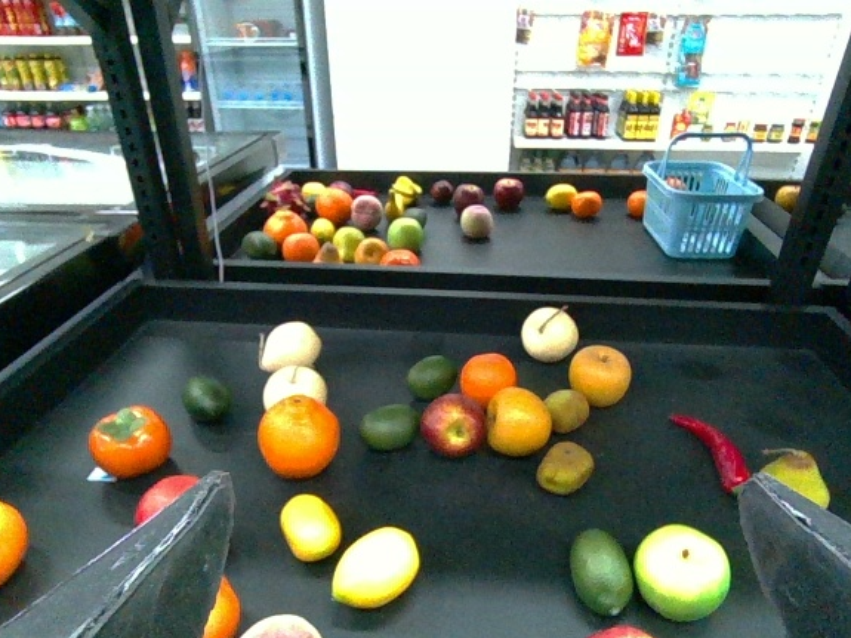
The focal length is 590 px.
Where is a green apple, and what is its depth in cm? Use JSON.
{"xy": [680, 570], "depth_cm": 55.2}
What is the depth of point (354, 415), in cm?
85.9
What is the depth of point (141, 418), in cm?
70.3
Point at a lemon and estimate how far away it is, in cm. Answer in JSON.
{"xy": [375, 567], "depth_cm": 55.3}
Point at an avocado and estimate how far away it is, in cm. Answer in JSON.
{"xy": [601, 570], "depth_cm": 56.5}
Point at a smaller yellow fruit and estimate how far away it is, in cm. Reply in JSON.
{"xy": [311, 526], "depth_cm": 60.4}
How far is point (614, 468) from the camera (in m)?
0.754
